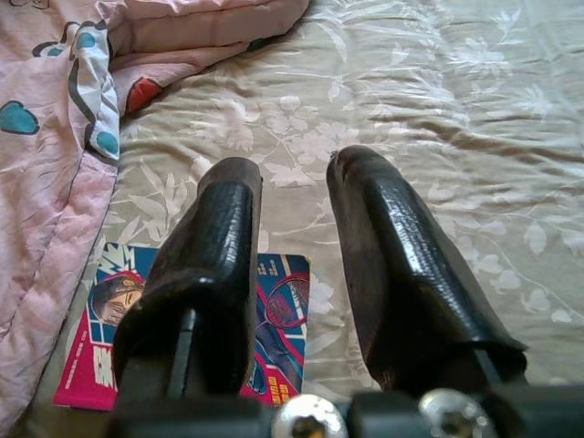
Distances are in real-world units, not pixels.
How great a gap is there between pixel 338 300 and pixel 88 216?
0.930 ft

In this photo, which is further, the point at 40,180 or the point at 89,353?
the point at 40,180

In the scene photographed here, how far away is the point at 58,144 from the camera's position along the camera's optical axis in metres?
0.414

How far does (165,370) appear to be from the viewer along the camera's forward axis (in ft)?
0.221

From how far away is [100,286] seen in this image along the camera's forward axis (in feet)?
1.164

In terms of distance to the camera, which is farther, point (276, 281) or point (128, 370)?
point (276, 281)

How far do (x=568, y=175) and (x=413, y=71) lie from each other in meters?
0.242

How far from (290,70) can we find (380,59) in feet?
0.451

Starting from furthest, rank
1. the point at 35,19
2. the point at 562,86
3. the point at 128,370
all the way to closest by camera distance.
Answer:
1. the point at 35,19
2. the point at 562,86
3. the point at 128,370

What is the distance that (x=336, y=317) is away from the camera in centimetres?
34.3

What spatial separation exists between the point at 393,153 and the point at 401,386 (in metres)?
0.392

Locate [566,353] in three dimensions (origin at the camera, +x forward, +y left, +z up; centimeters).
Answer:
(31.4, -24.4, -12.1)

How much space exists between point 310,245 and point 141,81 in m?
0.326

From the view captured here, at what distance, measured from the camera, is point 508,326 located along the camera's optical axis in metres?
0.330

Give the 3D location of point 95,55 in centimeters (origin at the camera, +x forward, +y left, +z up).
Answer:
(44.8, 24.0, 20.0)

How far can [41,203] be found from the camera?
387mm

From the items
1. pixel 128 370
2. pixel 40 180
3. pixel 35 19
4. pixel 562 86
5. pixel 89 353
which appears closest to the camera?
pixel 128 370

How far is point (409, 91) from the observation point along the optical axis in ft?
1.642

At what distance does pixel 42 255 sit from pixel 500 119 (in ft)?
1.833

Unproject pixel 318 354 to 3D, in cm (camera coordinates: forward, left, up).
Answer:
(32.8, -2.7, -12.6)

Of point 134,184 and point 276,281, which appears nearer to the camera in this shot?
point 276,281

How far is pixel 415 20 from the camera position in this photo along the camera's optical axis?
23.12 inches

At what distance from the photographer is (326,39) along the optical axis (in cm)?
56.9
